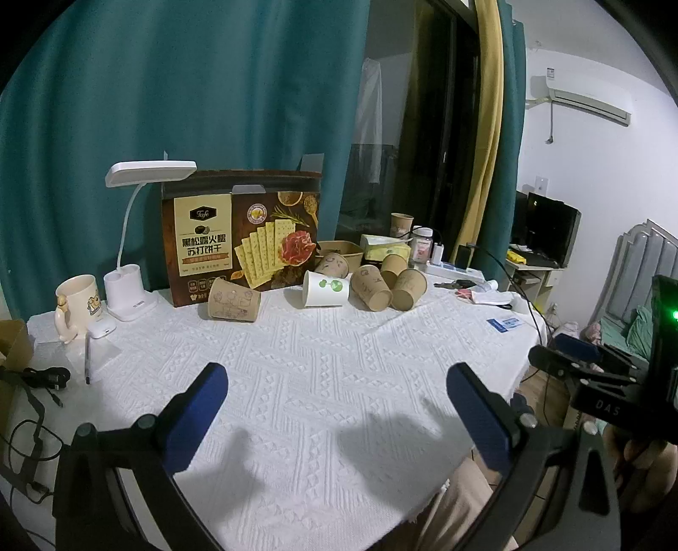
distance camera to the spot at pixel 193,126: 15.7 inches
the spot at pixel 126,368 camera range: 10.9 inches
foreground pick, the spot at pixel 160,408 vs the spot at pixel 211,345: the spot at pixel 160,408
the spot at pixel 189,215–the spot at pixel 160,408 distance: 12.6 inches
depth of the spot at pixel 209,216: 16.5 inches
